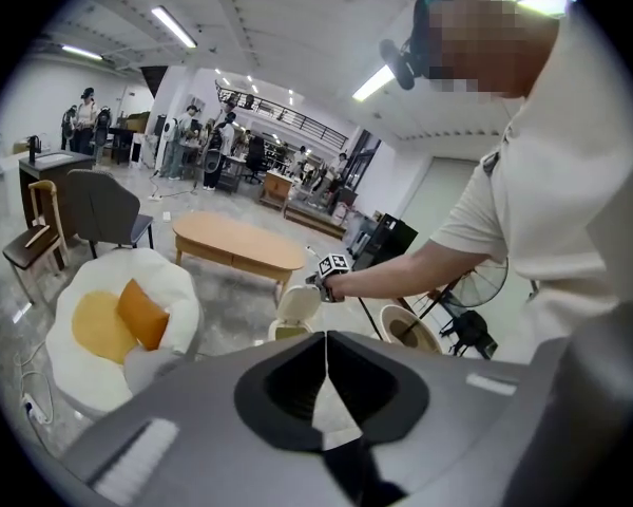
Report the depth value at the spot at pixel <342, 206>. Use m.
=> 3.88
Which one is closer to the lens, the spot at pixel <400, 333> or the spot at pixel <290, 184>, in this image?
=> spot at pixel <400, 333>
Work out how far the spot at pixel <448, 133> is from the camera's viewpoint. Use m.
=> 1.91
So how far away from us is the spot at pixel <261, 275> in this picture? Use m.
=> 1.04
